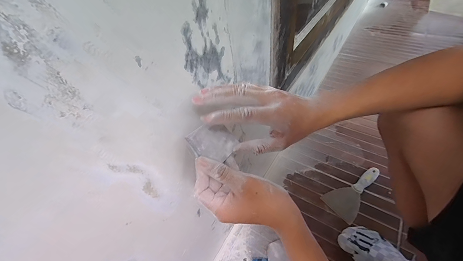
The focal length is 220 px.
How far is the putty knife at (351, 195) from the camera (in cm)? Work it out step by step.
Edges: (375, 167), (334, 212)
Actual size across the line of sight: about 18.6 cm
Size in pixels = sqrt((375 - 334)^2 + (212 - 167)^2) = 61 px
Depth = focal length * actual size / size in pixels = 220 * 18.6 / 61 = 67.1 cm
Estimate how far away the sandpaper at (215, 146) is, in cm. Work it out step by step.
Edges: (186, 141), (238, 141)
Actual size across the line of sight: about 6.7 cm
Size in pixels = 238 - 186 = 52 px
Depth = focal length * actual size / size in pixels = 220 * 6.7 / 52 = 28.3 cm
